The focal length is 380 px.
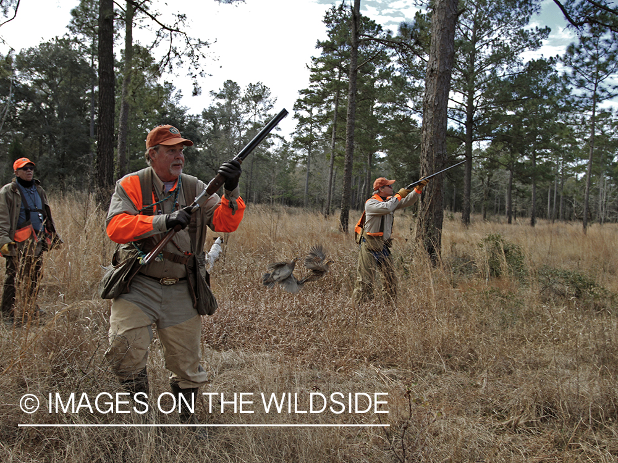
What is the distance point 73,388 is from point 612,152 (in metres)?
34.2

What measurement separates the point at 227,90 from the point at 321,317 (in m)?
36.9

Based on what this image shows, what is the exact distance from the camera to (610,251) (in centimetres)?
943

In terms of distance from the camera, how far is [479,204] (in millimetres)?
53783

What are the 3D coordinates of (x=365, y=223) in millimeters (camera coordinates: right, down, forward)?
(811, -119, 5409)

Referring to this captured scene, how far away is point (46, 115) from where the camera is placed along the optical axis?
29.6m

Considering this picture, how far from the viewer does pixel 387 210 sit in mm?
4958

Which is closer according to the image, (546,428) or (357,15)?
(546,428)

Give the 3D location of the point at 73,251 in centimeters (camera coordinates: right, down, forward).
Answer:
(-322, 27, 530)

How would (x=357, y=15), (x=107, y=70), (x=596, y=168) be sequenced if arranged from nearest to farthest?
(x=107, y=70) → (x=357, y=15) → (x=596, y=168)

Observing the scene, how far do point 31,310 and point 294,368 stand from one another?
6.52ft

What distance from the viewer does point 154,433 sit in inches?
82.4

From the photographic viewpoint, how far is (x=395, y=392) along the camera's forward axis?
2607mm

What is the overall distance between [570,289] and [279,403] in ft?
16.3

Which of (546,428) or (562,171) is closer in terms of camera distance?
(546,428)

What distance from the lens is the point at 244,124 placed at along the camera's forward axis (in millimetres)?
35962

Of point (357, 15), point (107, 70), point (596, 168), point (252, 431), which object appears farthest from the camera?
point (596, 168)

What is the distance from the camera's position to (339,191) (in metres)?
54.5

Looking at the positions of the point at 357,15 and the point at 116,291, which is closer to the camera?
the point at 116,291

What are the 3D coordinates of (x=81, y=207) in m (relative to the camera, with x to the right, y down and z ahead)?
(-4.30, -0.45, 7.35)

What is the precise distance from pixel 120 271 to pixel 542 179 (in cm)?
2267

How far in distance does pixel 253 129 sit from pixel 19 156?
17825 millimetres

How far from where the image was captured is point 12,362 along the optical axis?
2.44 m
